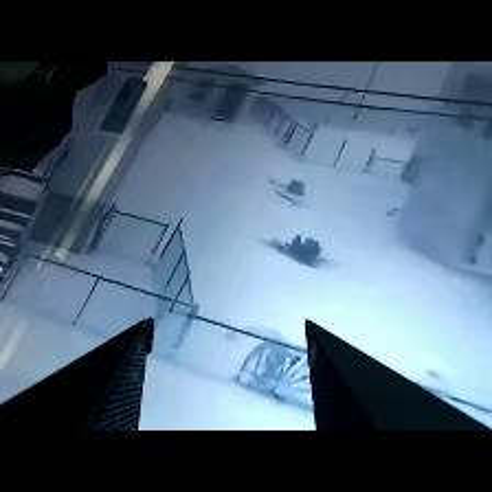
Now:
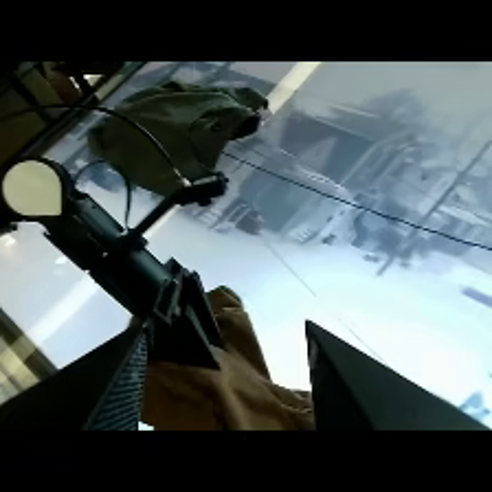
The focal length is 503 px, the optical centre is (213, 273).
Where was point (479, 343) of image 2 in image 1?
[383, 249]
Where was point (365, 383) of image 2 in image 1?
on the gripper
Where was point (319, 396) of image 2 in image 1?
on the gripper
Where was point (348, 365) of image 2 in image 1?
on the gripper
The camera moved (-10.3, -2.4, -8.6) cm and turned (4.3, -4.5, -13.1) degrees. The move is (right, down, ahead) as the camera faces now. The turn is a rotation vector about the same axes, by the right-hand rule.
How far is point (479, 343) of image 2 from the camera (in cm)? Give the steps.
Same point in image 1: (383, 249)
Lens distortion: small
With the camera's turn undone = (383, 249) rotated by (-4.3, 4.5, 13.1) degrees = (425, 331)
Shift in x = 425 - 479 = -54 px
Pixels from centre = 425 - 213 = 212 px
Depth = (focal length * move right - pixels from centre * move ahead) / shift = (503 * (-10.3) - 212 * (-8.6)) / (-54) = (-5180.9 - (-1823.2)) / (-54) = -3357.7 / (-54) = 62.2 cm
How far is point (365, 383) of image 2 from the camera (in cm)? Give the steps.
Same point in image 1: it moves with the camera, so can't triangulate
Depth by eye: about 11.9 cm
